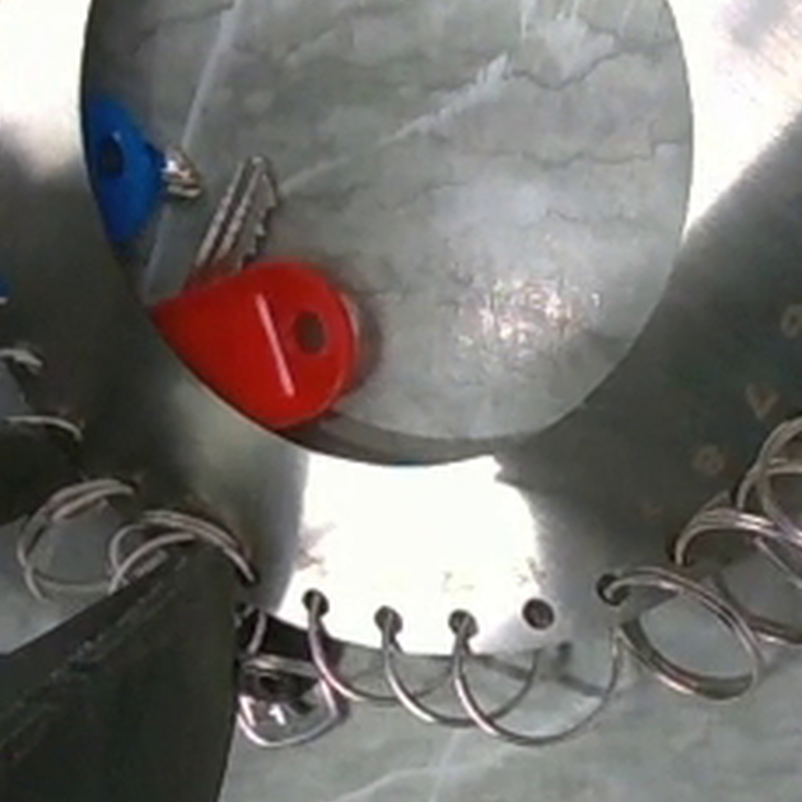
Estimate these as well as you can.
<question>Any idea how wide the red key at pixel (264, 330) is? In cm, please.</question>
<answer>~2.3 centimetres.</answer>
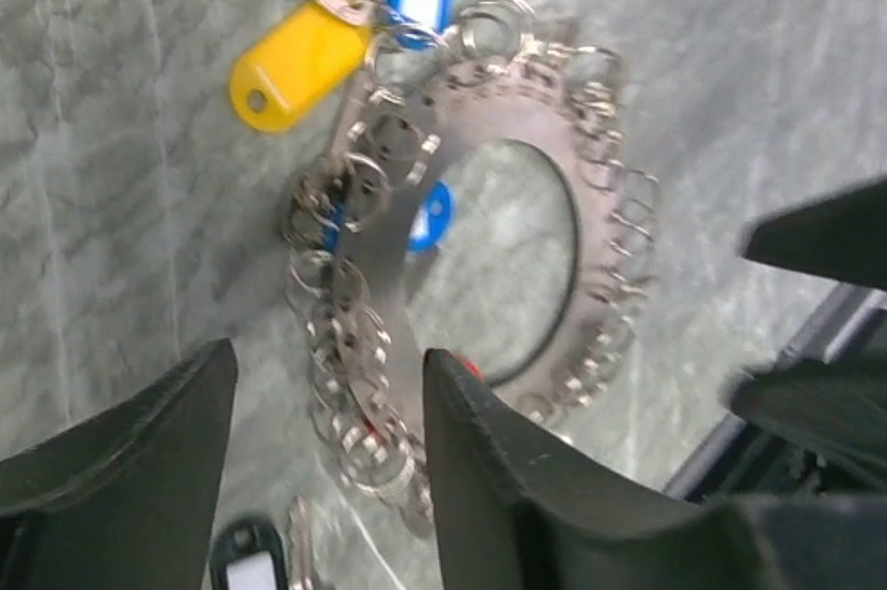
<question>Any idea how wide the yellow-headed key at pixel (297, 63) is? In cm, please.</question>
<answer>~2.2 centimetres.</answer>
